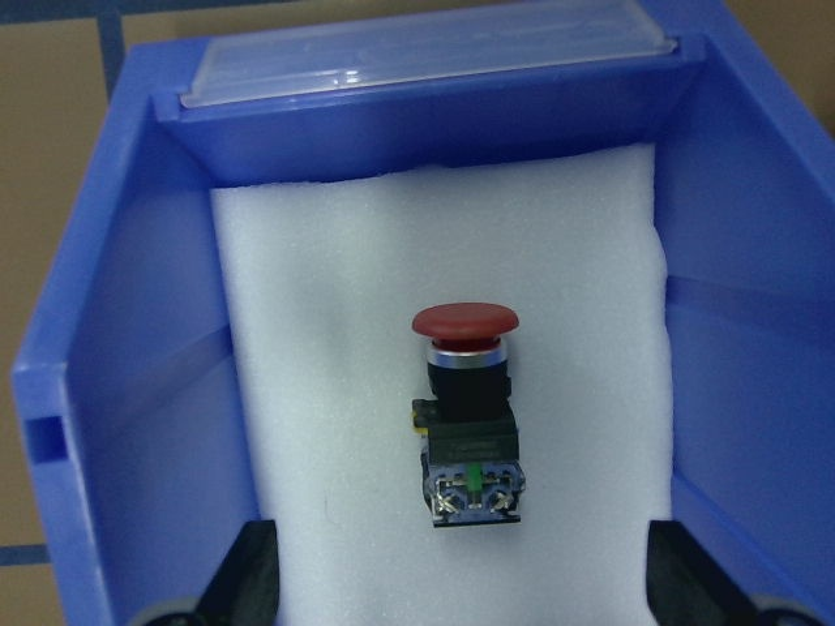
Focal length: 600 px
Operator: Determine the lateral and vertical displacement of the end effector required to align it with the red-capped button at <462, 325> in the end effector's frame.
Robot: Right by 0.1 inches; up by 1.9 inches.
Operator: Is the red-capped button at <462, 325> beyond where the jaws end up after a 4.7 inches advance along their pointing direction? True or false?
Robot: False.
